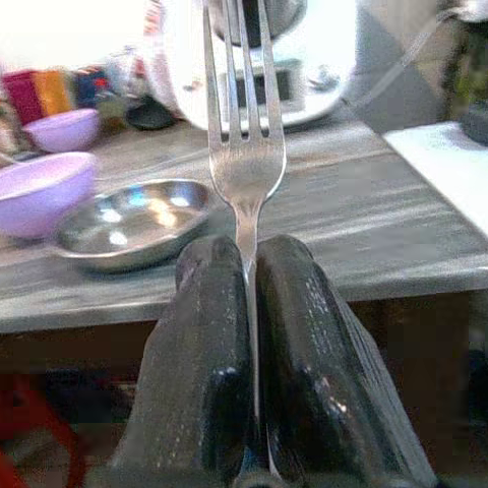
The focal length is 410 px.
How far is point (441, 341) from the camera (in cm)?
30.4
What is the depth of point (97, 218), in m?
0.399
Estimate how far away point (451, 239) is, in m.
0.284
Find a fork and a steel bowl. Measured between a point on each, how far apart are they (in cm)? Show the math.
Fork: at (247, 160), depth ≈ 12.1 cm
Steel bowl: at (132, 228), depth ≈ 39.0 cm
Gap in the image plane ≈ 8.4 cm
Depth gap = 39.0 - 12.1 = 26.9 cm
Total distance = √(gap in the image plane² + depth gap²) = √(8.4² + 26.9²) = 28.2 cm
